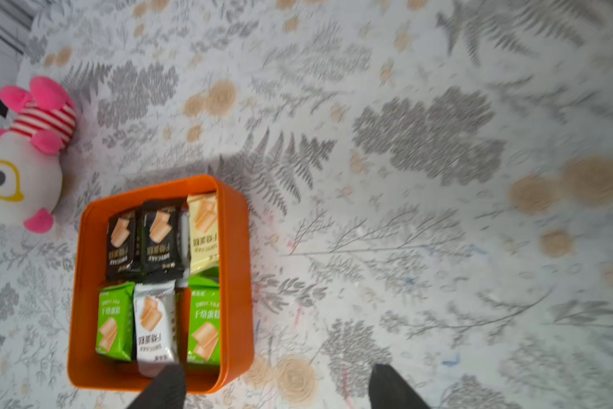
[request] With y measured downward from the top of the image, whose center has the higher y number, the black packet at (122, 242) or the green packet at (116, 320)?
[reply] the green packet
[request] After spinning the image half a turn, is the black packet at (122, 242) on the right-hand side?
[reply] yes
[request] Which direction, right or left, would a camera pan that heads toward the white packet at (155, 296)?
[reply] left
